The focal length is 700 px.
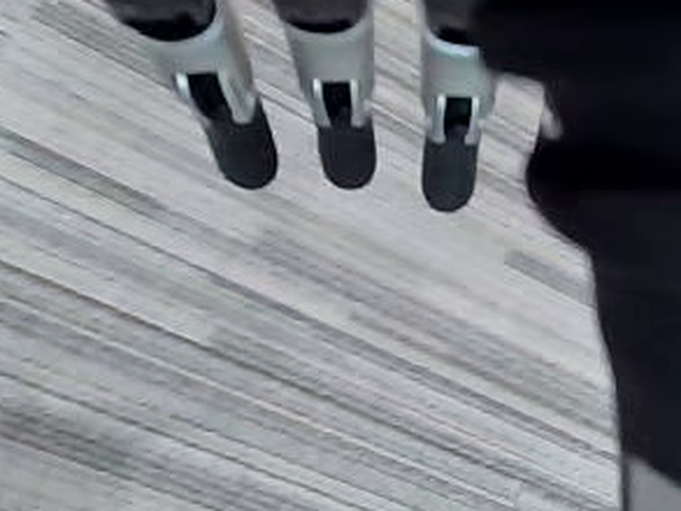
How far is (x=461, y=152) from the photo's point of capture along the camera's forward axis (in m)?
0.197

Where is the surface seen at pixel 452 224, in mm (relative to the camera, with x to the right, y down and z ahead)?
(109, -29, 679)

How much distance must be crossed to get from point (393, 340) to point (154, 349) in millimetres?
200

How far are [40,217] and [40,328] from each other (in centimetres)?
8.9

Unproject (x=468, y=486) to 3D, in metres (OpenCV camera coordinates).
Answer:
(0.114, 0.209, 0.605)

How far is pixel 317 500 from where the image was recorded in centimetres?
57.0

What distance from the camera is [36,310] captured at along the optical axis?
22.49 inches

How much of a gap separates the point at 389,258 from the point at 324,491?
216 mm

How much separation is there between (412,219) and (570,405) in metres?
0.239

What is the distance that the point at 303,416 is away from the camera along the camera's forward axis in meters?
0.589

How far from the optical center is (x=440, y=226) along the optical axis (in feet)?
2.216

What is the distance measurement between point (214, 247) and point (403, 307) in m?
0.171

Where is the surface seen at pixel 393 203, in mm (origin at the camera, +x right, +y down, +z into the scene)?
(51, -48, 671)

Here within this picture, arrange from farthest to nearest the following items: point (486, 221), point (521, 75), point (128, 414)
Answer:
1. point (486, 221)
2. point (128, 414)
3. point (521, 75)

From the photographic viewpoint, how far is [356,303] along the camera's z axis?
63.1cm

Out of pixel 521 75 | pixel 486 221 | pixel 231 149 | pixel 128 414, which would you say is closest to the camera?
pixel 521 75

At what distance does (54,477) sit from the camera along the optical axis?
537mm

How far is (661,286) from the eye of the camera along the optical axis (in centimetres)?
5.7

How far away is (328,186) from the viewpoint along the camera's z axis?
0.658 m

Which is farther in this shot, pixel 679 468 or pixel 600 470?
pixel 600 470

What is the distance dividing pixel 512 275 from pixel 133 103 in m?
0.371

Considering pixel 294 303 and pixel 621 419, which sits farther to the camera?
pixel 294 303

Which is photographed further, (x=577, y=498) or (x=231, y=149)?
(x=577, y=498)
